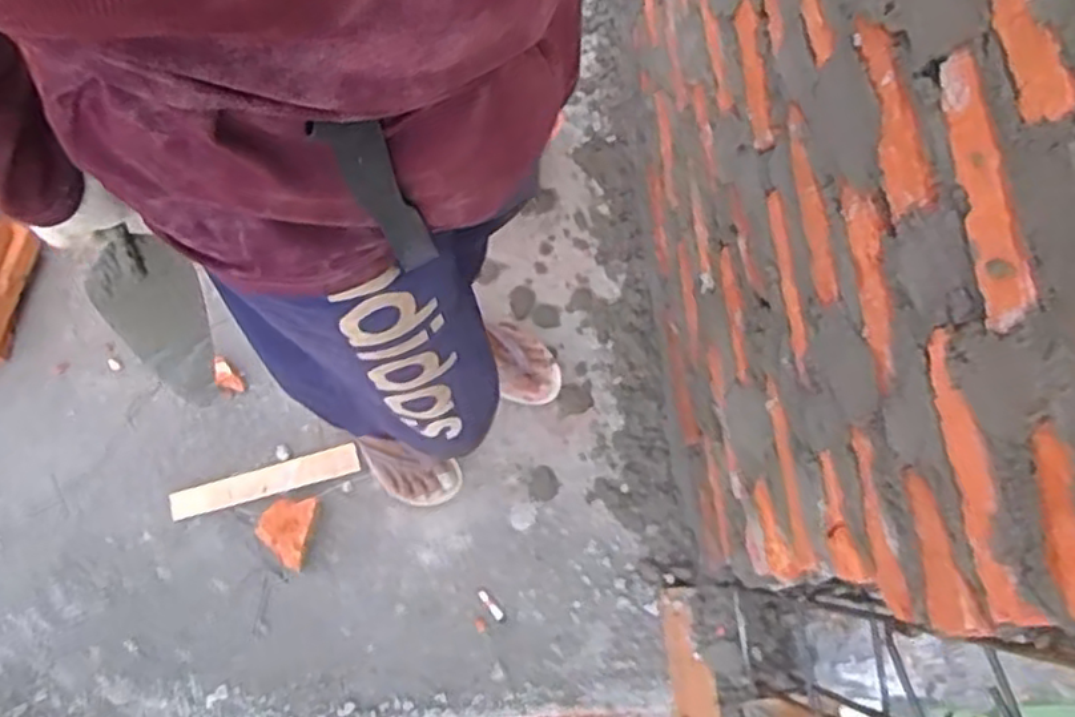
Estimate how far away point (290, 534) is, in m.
1.167
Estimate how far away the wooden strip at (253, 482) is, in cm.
123.0
